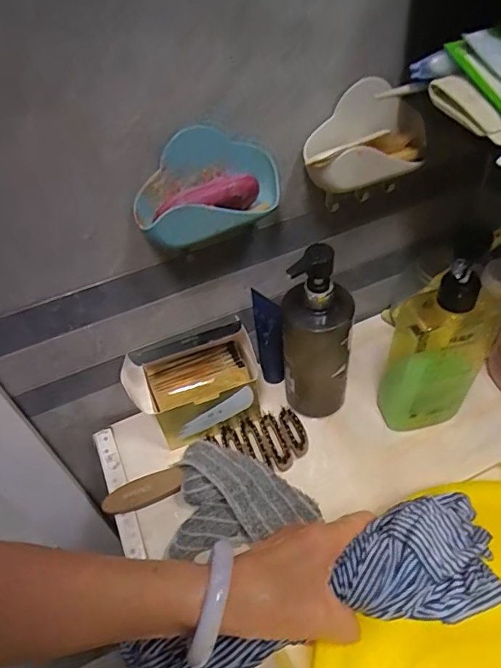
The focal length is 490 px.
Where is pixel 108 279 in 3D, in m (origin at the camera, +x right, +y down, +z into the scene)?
(-0.127, -0.049, 0.435)

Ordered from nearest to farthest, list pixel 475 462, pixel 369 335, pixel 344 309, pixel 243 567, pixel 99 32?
pixel 99 32, pixel 243 567, pixel 344 309, pixel 475 462, pixel 369 335

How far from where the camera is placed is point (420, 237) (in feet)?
1.846

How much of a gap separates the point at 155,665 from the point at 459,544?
0.741 ft

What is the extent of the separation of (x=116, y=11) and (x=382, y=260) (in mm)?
394

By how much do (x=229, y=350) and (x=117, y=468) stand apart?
0.175m

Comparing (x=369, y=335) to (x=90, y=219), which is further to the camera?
(x=369, y=335)

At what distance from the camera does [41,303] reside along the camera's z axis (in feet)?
1.405

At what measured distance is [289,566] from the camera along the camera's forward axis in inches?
12.07

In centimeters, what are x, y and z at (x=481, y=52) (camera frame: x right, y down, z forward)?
(16.7, -20.3, 35.3)

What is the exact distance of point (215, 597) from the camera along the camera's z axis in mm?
288

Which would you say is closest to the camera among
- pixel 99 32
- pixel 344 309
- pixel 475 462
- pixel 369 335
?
pixel 99 32

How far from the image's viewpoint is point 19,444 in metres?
0.483

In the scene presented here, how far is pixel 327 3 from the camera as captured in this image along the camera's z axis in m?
0.361

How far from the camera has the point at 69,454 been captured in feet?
1.846

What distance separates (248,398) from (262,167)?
0.747 ft

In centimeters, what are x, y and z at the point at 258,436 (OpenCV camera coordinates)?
(0.8, 10.8, 51.5)

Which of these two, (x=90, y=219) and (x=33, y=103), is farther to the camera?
(x=90, y=219)

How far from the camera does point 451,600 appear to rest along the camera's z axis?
315mm

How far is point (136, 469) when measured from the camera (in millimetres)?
518

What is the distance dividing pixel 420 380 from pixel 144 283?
272 mm

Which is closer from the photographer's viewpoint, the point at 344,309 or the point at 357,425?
the point at 344,309

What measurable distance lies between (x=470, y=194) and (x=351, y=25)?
0.788 ft
